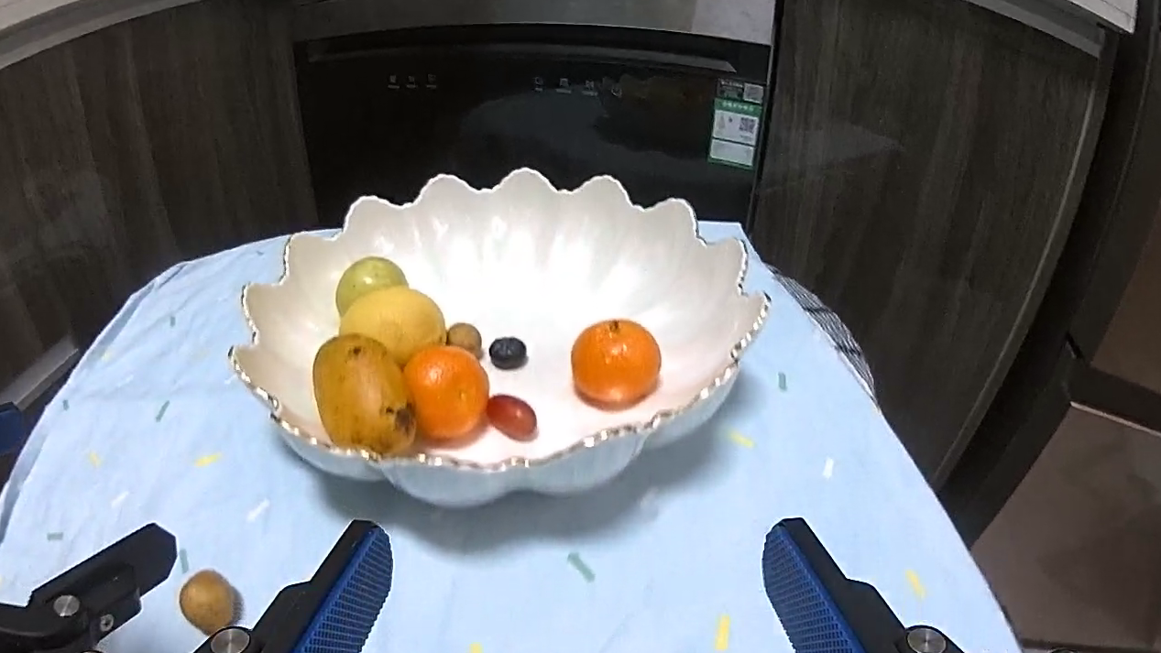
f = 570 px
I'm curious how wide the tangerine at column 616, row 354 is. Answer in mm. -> 46
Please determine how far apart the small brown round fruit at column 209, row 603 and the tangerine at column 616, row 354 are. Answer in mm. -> 224
